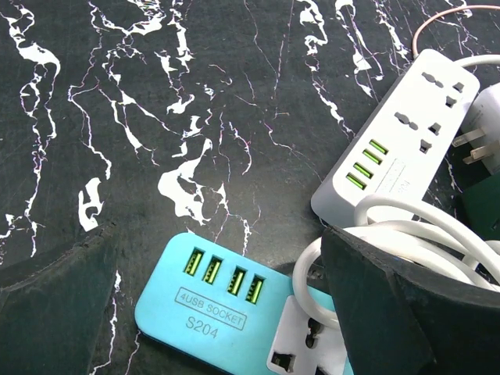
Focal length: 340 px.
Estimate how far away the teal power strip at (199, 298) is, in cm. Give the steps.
Real span ≈ 6.1 cm
Opposite edges: (150, 276), (275, 332)
Apparent span = √((275 - 150)² + (332 - 276)²) = 137 px
Distance from the camera = focal length × real span / apparent span = 340 × 6.1 / 137 = 15.1 cm
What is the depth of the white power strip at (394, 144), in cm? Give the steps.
Real span ≈ 5.1 cm
Opposite edges: (365, 123), (434, 173)
Apparent span = √((434 - 365)² + (173 - 123)²) = 85 px
Distance from the camera = focal length × real span / apparent span = 340 × 5.1 / 85 = 20.4 cm
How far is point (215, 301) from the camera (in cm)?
15.0
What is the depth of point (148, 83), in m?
0.233
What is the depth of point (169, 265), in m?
0.154
